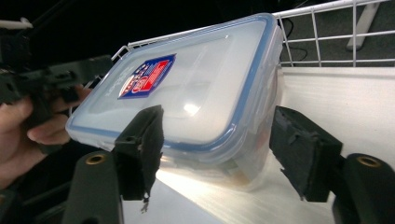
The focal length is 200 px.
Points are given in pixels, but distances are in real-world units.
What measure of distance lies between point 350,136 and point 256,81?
0.255ft

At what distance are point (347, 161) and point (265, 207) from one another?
81mm

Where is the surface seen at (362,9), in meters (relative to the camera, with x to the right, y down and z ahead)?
(1.140, -0.700, 1.385)

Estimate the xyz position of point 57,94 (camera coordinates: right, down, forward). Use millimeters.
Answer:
(-171, -21, 246)

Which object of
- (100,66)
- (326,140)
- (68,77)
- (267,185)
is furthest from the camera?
(100,66)

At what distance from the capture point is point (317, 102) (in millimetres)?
163

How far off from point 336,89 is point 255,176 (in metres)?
0.10

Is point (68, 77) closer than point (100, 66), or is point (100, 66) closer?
point (68, 77)

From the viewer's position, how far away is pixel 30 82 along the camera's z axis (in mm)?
208

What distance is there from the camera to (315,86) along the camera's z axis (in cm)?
17.3

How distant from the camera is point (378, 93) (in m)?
0.14

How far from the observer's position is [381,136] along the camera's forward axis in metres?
0.13

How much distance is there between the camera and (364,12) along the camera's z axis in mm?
1348

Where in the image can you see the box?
(195, 84)

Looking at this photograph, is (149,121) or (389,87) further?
(389,87)

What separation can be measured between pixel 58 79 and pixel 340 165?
0.25 m

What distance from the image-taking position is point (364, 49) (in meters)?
1.31

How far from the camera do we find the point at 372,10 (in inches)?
51.92
